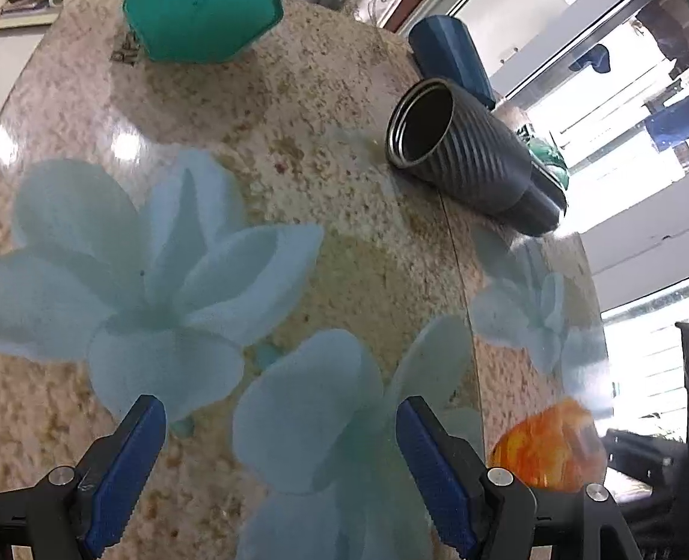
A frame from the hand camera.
Q1. Depth order question: does the spot at pixel [24, 483] come after the spot at pixel [356, 331] going away from the camera?
A1. No.

Q2. Distance of the spot at pixel [114, 247] from the lens in m? Tell me briefly.
A2. Approximately 0.152 meters.

Q3. In this picture, how far from the camera is the spot at pixel [537, 553] in m? Tell me briefly.
A3. Depth: 0.234 meters.

Q4. distance camera the spot at pixel [391, 333]
I need it in m. Tell me briefly.
A4. 0.219 meters, roughly.

Q5. Can you tell how far the spot at pixel [301, 473] is from the camera in m? Tell me briefly.
A5. It's 0.163 meters away.

